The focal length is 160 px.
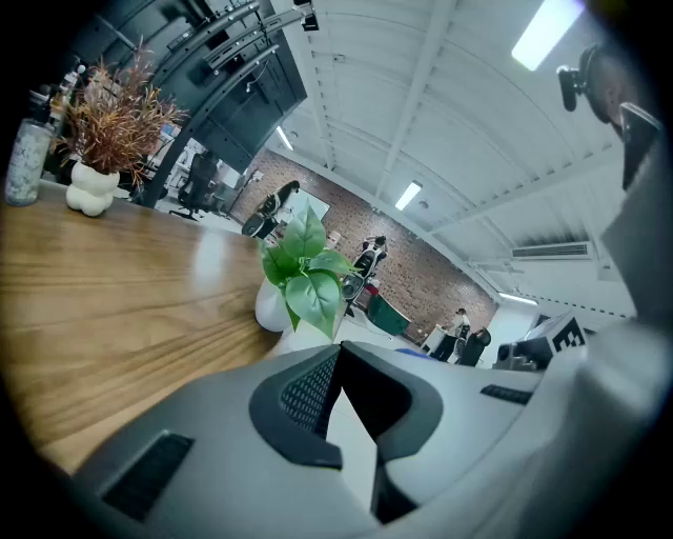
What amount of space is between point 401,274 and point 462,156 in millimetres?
2791

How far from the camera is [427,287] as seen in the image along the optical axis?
3824 millimetres

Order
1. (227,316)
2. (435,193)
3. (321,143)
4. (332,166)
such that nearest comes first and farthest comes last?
(227,316) → (435,193) → (321,143) → (332,166)

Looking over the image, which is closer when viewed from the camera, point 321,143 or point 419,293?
point 321,143

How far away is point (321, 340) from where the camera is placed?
1.120ft

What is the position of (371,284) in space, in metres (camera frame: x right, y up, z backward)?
(0.710, -0.328, -3.236)

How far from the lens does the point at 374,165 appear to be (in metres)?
2.87

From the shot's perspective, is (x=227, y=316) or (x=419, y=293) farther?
(x=419, y=293)

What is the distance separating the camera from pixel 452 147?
5.122 feet

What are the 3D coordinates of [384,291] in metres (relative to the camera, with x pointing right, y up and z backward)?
(1.156, -0.547, -3.812)

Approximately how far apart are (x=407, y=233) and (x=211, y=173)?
4.04 m

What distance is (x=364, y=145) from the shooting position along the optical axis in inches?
97.73

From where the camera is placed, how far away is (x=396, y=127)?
1784 mm

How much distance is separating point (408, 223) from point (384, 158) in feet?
5.85

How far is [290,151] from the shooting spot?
359.1 cm

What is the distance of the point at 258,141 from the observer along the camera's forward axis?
27.35 inches

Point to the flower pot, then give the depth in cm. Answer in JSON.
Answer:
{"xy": [272, 308], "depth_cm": 24.5}

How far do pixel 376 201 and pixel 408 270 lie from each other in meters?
1.89
